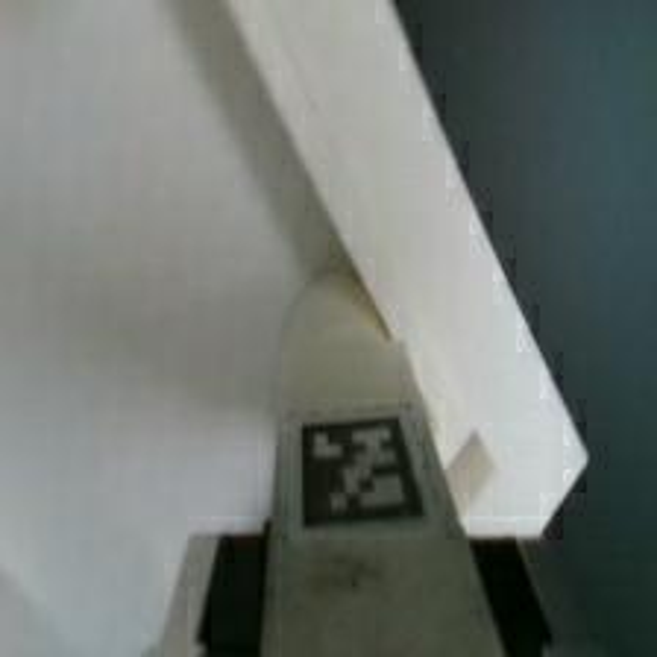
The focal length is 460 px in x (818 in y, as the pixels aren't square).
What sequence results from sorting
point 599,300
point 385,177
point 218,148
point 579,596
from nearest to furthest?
point 385,177 → point 218,148 → point 599,300 → point 579,596

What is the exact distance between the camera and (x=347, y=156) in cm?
10.8

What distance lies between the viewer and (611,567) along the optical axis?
0.175 meters

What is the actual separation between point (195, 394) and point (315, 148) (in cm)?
6.5

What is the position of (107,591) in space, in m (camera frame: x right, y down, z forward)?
(-0.076, 0.051, 0.156)

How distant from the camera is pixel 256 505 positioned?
15.4 cm

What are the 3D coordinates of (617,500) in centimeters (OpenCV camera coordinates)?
(10.3, 3.6, 16.9)

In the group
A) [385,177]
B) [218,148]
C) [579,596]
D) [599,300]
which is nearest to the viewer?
[385,177]

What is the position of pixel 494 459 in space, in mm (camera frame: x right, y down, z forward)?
(45, 21, 129)

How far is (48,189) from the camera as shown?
0.429 ft

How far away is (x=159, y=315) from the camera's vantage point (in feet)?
0.458

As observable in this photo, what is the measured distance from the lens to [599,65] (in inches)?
5.43

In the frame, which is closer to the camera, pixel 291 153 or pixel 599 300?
pixel 291 153

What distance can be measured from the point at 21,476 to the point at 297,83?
4.53 inches

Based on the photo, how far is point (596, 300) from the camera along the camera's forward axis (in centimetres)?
15.3

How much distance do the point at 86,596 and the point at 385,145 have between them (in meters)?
0.130

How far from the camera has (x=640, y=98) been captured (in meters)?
0.141

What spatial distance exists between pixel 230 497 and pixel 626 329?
136mm

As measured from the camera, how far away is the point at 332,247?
13.9 centimetres

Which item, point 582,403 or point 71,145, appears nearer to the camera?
point 71,145

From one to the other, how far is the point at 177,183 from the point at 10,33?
0.047 m

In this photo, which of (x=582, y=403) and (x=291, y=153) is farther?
(x=582, y=403)

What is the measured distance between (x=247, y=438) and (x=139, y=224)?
0.161 ft
